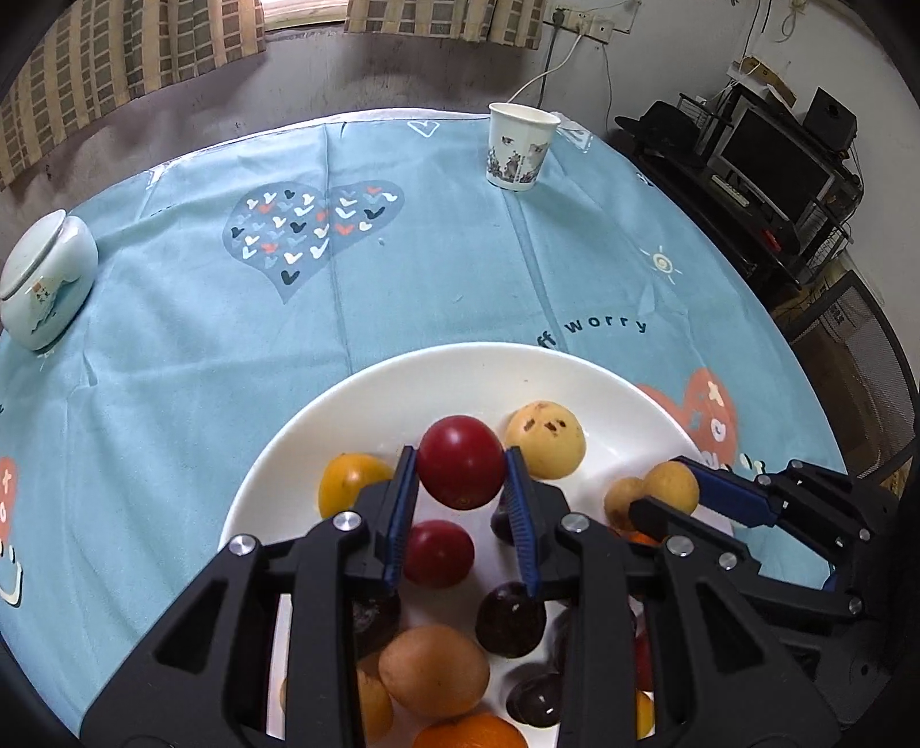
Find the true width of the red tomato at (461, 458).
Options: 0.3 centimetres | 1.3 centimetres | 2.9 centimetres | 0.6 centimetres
2.9 centimetres

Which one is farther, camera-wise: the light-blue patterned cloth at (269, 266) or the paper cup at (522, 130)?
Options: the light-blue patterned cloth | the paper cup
the paper cup

